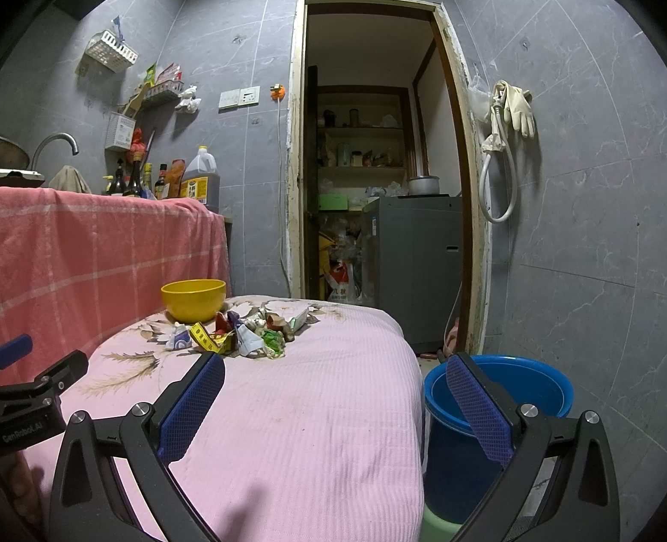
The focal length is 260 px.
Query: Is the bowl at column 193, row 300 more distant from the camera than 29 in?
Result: no
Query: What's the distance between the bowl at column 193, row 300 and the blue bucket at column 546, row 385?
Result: I get 25.7 in.
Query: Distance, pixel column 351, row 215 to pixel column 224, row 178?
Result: That's roughly 51.2 in.
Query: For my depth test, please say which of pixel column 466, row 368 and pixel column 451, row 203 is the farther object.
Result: Pixel column 451, row 203 is the farther one.
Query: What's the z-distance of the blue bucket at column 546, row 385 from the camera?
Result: It's roughly 12.7 in from the lens.
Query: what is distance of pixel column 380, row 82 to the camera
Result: 74.4 in.
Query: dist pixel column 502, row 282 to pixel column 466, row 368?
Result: About 39.2 in, straight-line.
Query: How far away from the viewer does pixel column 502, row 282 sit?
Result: Looks like 34.5 in.
